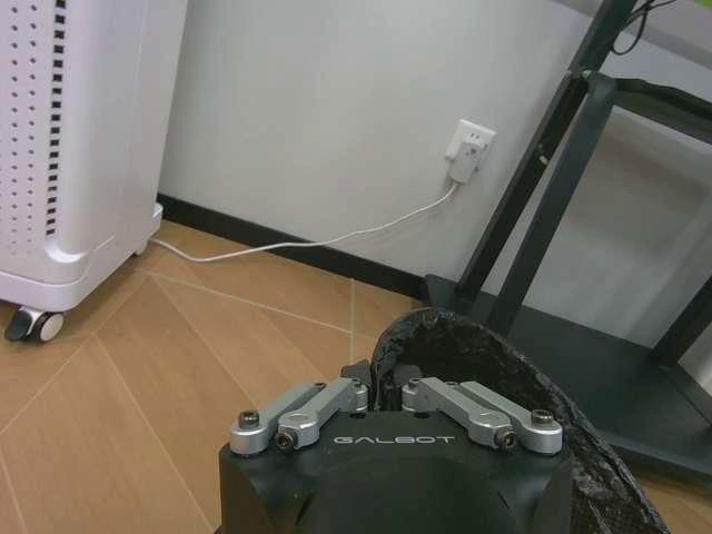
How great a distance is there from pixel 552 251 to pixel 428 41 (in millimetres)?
562

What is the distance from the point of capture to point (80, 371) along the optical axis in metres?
0.577

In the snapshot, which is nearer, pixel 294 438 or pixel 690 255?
pixel 294 438

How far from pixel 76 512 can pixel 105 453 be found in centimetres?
7.1

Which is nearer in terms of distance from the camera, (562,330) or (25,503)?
(25,503)

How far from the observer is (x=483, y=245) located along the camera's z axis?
0.925m

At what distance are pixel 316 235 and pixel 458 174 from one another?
0.353 metres

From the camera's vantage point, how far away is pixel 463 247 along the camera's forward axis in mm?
1054

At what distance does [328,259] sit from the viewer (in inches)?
41.80

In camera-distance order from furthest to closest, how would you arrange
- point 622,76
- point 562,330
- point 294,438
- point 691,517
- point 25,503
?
point 562,330, point 622,76, point 691,517, point 25,503, point 294,438

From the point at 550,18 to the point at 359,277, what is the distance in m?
0.668

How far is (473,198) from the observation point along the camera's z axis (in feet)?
3.282

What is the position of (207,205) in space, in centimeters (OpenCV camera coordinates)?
(-34.7, -15.7, 101.1)

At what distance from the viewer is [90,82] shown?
469 millimetres

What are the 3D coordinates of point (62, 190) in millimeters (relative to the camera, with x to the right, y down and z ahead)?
(-344, -96, 507)

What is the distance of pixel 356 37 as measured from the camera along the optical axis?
2.805 ft

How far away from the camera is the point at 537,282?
1.097 meters
